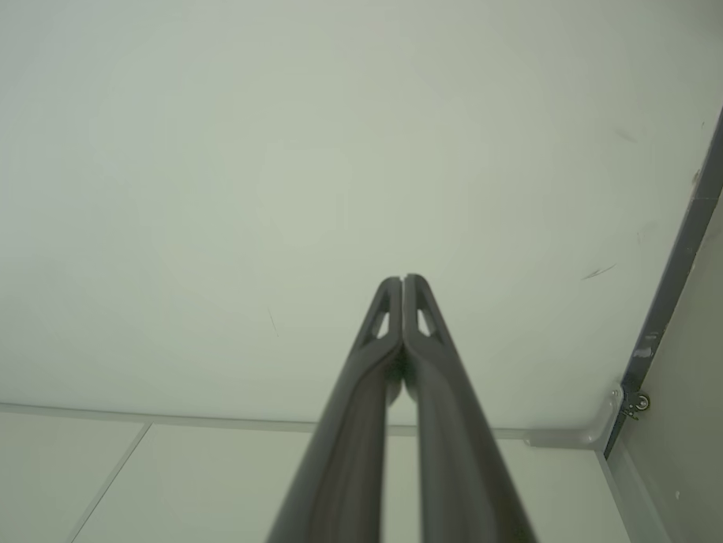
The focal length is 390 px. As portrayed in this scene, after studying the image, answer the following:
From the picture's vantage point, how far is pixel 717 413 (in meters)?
0.582

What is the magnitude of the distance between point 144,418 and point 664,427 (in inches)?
49.11

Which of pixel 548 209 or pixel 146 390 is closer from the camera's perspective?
pixel 548 209

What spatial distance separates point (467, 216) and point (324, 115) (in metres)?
0.298

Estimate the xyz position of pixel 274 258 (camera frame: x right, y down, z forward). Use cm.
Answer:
(-16.9, -2.4, 79.0)

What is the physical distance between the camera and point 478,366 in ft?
2.858

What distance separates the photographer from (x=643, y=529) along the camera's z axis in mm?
746

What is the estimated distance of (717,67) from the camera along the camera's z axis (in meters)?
0.578

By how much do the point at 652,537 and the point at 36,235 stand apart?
140.8 centimetres

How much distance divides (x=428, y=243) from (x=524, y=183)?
0.197 meters

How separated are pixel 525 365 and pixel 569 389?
139 millimetres

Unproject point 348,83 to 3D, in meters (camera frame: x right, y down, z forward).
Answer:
(-0.018, -0.288, 0.633)

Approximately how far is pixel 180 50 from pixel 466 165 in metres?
0.479

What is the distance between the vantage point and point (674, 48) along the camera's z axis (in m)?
0.576

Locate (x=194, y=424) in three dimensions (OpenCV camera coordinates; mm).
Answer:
(-446, 409, 1045)

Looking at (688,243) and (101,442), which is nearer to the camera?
(688,243)

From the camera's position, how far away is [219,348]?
0.917m

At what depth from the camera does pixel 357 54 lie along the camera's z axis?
0.613m

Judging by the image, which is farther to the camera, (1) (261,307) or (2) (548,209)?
(1) (261,307)

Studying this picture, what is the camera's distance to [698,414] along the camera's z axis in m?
0.622

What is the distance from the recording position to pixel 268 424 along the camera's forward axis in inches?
40.05
